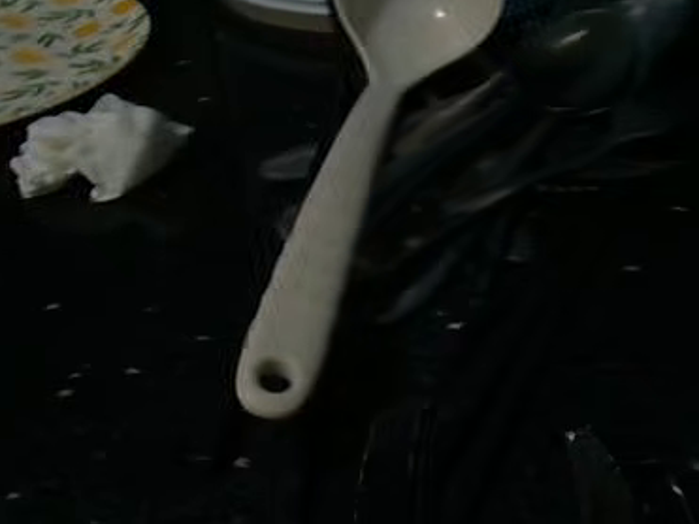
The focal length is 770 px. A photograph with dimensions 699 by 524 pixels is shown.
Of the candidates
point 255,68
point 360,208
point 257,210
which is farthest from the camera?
point 255,68

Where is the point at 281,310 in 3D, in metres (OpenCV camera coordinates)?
(-0.016, 0.011, 0.183)

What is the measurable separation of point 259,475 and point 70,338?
8.4 cm

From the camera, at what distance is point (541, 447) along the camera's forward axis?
180mm

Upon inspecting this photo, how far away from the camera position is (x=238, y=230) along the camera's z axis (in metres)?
0.27

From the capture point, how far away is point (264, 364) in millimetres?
173

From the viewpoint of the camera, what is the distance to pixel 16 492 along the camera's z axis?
0.19 m

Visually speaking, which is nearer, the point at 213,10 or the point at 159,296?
the point at 159,296

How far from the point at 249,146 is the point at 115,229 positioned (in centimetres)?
6.5

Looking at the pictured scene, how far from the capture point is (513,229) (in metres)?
0.25

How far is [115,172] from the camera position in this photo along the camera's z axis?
0.963 feet

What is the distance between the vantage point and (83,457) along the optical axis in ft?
0.65

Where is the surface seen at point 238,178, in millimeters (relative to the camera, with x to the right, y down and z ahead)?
(-41, -31, 299)

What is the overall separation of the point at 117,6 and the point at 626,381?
0.36 metres

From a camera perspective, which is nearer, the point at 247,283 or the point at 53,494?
the point at 53,494

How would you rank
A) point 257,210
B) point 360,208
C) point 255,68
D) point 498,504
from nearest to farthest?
point 498,504 → point 360,208 → point 257,210 → point 255,68

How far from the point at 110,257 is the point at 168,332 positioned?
49 millimetres

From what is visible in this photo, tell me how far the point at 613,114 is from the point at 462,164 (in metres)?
0.07

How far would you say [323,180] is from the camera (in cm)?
22.5

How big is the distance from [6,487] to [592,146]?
21.8 cm

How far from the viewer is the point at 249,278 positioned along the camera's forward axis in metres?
0.25

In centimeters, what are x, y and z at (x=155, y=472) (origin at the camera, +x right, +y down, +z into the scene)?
(-4.7, 5.1, 19.0)

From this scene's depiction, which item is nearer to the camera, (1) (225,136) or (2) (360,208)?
(2) (360,208)
